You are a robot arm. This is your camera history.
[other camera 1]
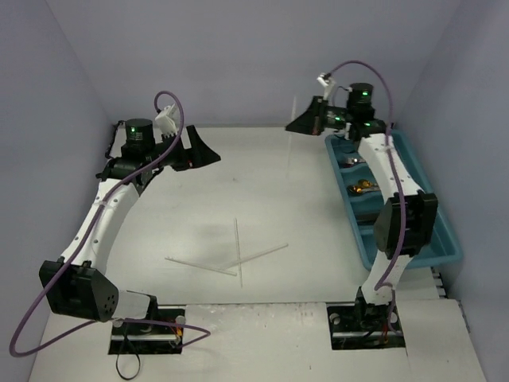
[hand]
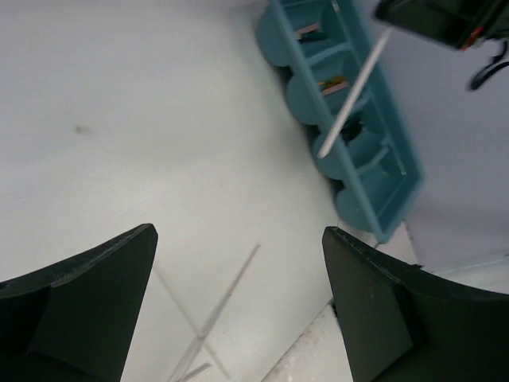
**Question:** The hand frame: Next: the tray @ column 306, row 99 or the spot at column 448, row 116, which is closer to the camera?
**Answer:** The tray @ column 306, row 99.

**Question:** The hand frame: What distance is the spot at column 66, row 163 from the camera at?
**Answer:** Around 35.3 cm.

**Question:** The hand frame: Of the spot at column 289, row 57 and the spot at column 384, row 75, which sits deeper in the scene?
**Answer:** The spot at column 384, row 75.

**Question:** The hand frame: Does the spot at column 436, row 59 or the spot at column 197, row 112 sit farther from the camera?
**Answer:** The spot at column 436, row 59.

